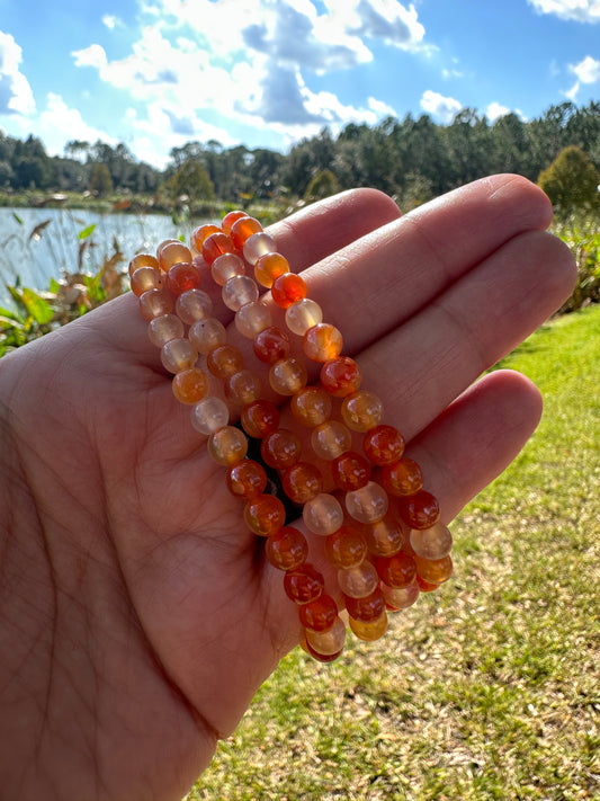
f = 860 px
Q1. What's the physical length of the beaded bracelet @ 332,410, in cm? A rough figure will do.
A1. 7 centimetres

